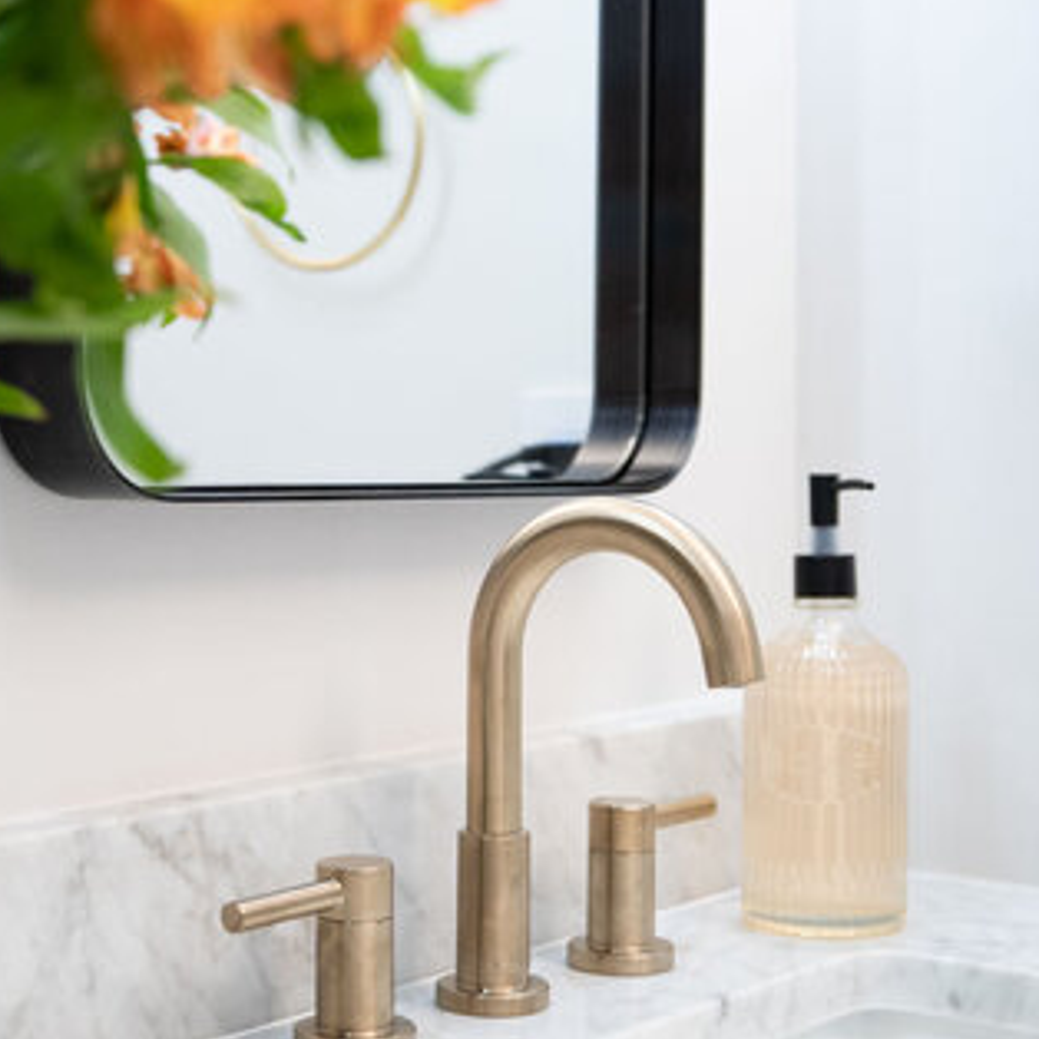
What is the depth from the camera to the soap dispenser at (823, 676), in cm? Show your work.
Edge pixels: (825, 472), (823, 938)
True size across the line of sight ≈ 24.1 cm
Size in pixels = √((825 - 823)² + (938 - 472)²) = 466 px
Focal length ≈ 2070 px
Distance = focal length × true size / size in pixels = 2070 × 24.1 / 466 = 107.1 cm
